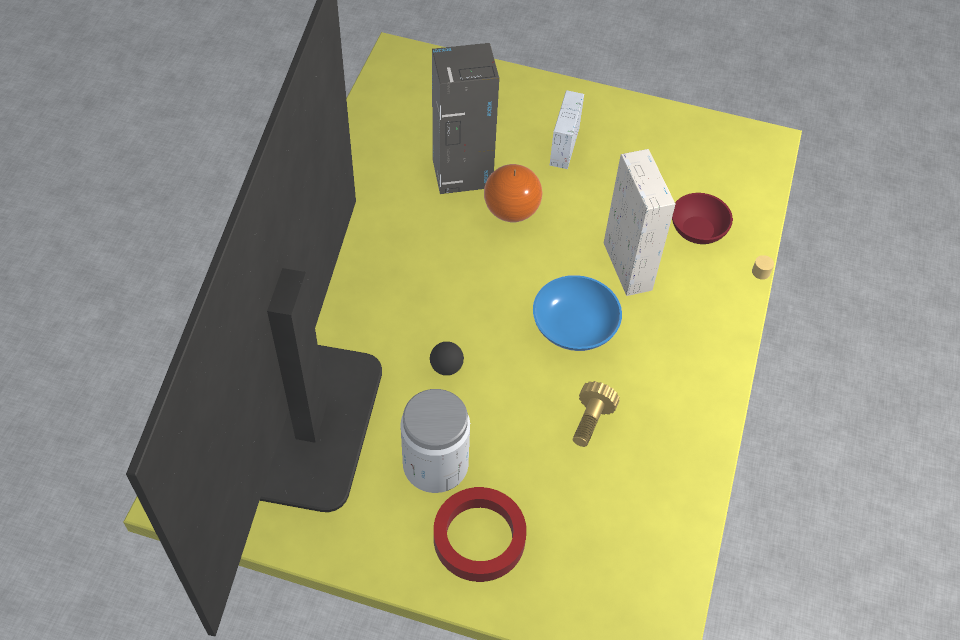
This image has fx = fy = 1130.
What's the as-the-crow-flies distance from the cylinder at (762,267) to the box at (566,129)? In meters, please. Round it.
0.3 meters
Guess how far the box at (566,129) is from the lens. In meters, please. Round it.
1.6 meters
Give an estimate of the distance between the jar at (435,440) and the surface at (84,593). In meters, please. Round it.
1.1 meters
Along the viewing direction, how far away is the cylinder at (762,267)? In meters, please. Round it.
1.5 meters
